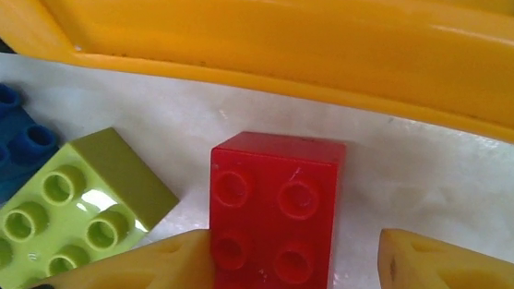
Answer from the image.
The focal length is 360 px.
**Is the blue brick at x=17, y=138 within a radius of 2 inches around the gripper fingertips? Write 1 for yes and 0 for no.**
0

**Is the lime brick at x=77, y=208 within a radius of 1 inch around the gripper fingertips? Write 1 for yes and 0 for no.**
0

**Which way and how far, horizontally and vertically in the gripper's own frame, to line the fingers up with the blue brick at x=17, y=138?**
left by 3.1 inches and up by 0.8 inches

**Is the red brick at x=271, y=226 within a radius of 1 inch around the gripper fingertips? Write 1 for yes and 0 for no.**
1

